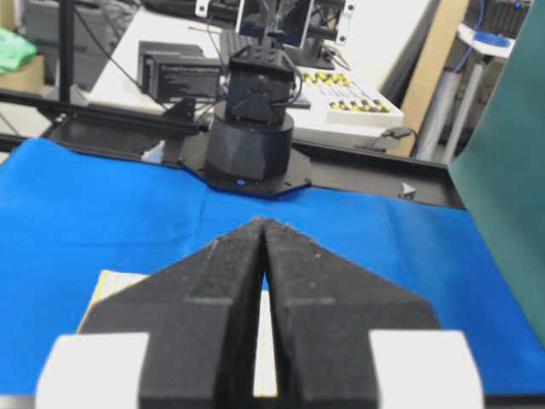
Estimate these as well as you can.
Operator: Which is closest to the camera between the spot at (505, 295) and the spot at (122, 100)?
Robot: I'd say the spot at (505, 295).
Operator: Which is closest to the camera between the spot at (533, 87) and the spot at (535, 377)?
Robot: I'd say the spot at (535, 377).
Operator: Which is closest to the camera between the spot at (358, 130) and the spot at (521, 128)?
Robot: I'd say the spot at (521, 128).
